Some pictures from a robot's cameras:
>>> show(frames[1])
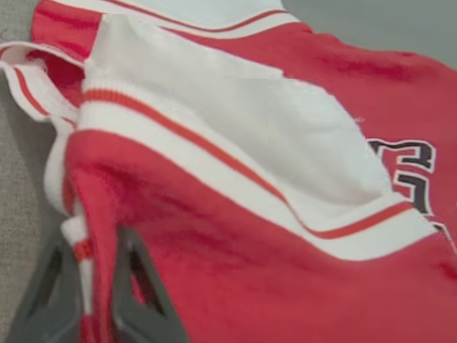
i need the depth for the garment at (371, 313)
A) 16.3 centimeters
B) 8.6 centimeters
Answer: A) 16.3 centimeters
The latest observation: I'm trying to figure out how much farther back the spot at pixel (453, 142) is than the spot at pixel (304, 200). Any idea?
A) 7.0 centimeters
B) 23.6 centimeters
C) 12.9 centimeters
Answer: C) 12.9 centimeters
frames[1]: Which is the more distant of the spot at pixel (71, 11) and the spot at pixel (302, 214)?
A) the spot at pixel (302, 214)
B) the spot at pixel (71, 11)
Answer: B) the spot at pixel (71, 11)
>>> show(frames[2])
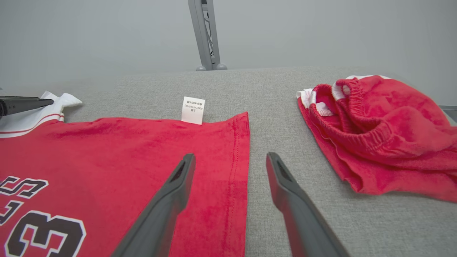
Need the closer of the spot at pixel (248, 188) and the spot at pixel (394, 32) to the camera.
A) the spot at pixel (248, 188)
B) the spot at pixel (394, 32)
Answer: A) the spot at pixel (248, 188)
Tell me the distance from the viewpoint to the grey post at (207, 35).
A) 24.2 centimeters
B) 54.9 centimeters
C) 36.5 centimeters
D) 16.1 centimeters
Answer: B) 54.9 centimeters
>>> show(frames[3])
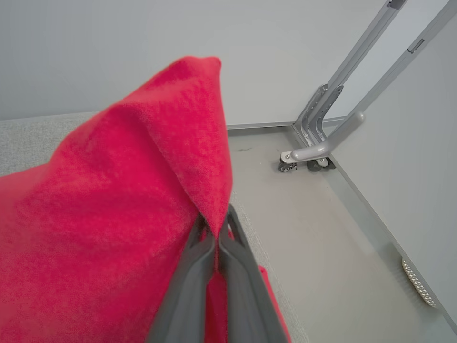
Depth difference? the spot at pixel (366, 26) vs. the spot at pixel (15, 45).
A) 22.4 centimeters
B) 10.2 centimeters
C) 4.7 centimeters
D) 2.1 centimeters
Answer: A) 22.4 centimeters
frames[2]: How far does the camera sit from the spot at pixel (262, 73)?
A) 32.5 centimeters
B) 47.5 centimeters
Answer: A) 32.5 centimeters
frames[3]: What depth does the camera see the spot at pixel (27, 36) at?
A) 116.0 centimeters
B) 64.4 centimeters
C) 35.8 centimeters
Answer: C) 35.8 centimeters
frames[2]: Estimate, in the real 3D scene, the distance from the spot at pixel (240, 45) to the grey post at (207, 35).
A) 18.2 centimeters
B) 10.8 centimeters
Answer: B) 10.8 centimeters
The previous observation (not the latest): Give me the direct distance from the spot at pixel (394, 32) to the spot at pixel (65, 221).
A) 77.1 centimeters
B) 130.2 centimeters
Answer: A) 77.1 centimeters
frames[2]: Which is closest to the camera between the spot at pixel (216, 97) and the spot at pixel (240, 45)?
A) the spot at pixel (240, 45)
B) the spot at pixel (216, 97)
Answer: B) the spot at pixel (216, 97)
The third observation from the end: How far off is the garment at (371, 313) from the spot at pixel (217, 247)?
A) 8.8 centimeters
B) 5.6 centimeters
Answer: B) 5.6 centimeters
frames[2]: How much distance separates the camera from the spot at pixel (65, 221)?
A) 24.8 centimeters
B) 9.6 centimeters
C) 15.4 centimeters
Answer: C) 15.4 centimeters
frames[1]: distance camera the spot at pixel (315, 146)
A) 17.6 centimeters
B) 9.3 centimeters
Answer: A) 17.6 centimeters
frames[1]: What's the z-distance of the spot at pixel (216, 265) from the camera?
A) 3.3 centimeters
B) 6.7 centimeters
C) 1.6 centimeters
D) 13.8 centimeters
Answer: D) 13.8 centimeters
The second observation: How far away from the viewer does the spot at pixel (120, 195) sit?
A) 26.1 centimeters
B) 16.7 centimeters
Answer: B) 16.7 centimeters
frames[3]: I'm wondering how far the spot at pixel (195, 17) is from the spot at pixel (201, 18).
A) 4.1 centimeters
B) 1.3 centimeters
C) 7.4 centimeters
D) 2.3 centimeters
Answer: B) 1.3 centimeters
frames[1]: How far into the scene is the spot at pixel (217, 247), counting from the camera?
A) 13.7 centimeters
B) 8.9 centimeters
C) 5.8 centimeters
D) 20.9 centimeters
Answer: A) 13.7 centimeters
